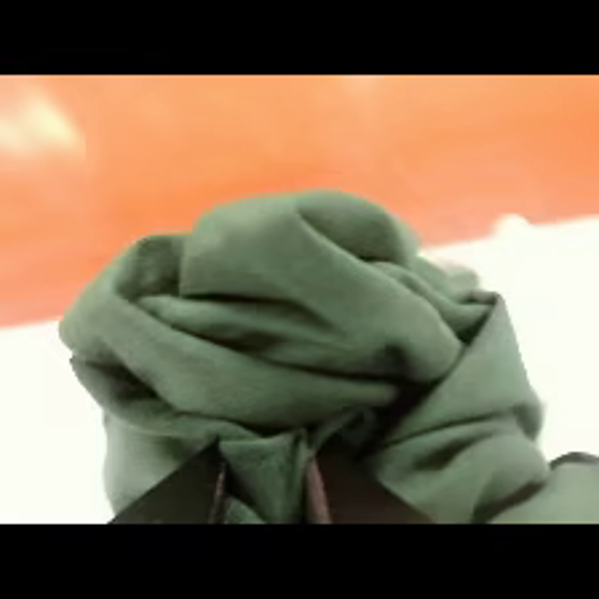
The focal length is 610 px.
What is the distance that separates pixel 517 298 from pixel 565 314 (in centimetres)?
3.8

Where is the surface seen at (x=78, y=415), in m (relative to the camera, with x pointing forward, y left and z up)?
(0.525, 0.155, -0.070)

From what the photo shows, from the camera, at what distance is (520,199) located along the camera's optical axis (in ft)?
1.731

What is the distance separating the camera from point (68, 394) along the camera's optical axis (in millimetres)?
535

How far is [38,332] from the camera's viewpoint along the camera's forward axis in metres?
0.569

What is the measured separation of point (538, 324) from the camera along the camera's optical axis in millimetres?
492

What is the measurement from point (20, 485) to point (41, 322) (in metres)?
0.153

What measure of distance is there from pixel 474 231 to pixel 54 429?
1.323 feet

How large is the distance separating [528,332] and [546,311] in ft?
0.077

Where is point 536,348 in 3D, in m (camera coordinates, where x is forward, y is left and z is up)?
(0.484, -0.218, -0.012)

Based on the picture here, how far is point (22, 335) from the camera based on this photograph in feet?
1.861

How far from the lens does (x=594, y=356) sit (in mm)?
473

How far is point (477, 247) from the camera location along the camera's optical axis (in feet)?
1.749

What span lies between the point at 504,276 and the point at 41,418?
41.2 cm

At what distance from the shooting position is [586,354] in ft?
1.556

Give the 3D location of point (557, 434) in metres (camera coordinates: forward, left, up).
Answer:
(0.455, -0.220, -0.075)

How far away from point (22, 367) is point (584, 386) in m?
0.467

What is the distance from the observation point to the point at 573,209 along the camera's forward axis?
0.527 metres
